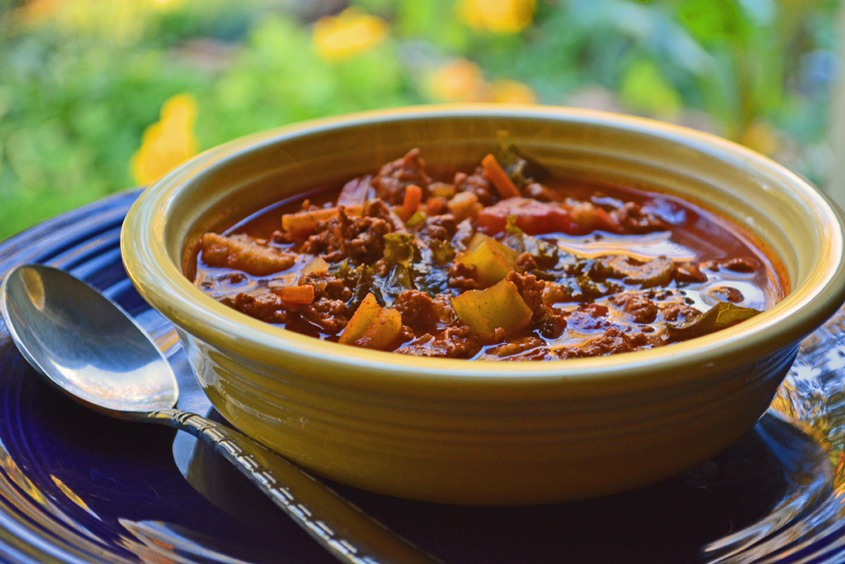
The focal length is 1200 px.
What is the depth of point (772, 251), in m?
0.25
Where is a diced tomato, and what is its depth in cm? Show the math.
Location: (529, 217)
Edges: (478, 213), (589, 230)
Apparent size = √((589 − 478)² + (230 − 213)²) = 112 px
Actual size ≈ 2.5 cm
Distance from the camera = focal length × actual size ÷ apparent size = 1200 × 2.5 ÷ 112 = 26.8 cm
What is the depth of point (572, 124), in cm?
29.1
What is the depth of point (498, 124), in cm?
29.4
